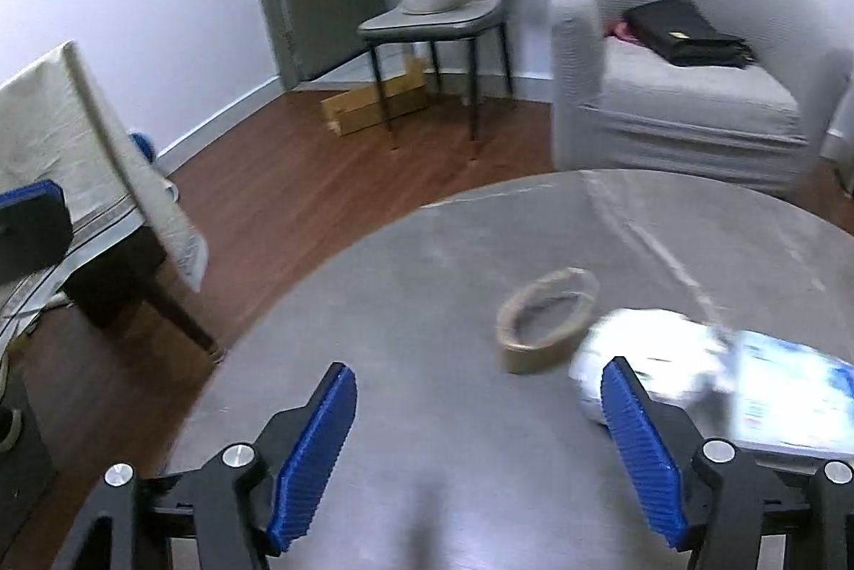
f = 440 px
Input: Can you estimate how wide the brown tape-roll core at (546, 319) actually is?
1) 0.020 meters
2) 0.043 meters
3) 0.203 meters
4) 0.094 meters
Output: 2)
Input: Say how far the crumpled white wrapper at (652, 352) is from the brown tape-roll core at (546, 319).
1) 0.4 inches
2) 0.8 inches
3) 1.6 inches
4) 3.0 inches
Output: 4)
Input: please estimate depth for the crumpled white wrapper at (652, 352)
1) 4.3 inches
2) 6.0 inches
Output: 2)
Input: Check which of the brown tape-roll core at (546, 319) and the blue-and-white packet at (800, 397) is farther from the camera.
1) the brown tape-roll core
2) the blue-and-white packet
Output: 1)
